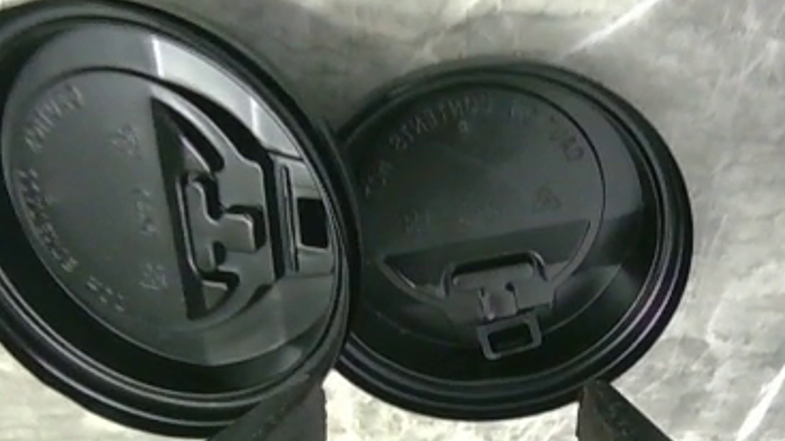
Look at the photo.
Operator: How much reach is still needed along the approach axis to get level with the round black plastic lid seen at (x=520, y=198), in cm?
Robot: 6.2
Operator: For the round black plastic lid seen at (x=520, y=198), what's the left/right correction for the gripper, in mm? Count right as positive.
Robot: +14
